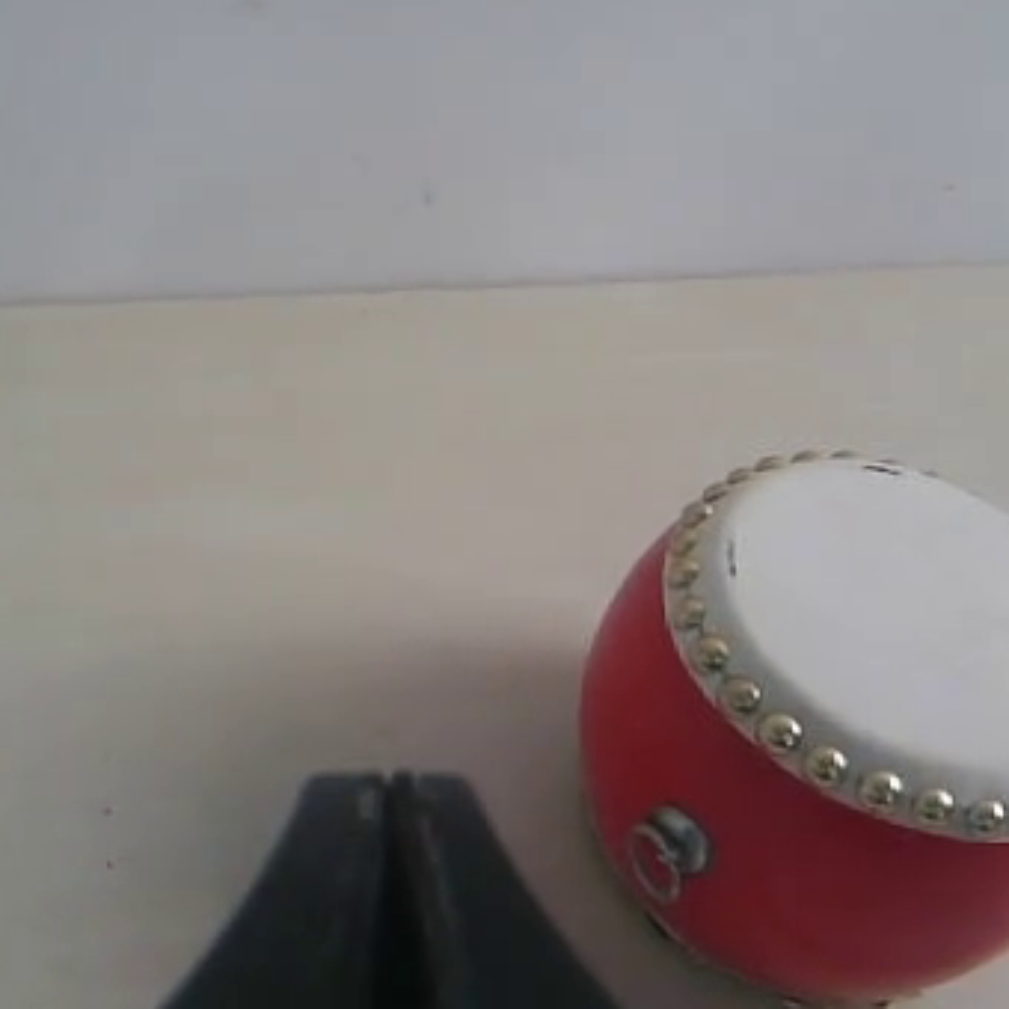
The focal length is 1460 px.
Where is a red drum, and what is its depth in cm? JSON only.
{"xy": [862, 713], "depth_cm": 35.8}
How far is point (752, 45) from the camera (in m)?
0.612
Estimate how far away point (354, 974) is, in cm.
8.5
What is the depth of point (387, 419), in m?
0.581
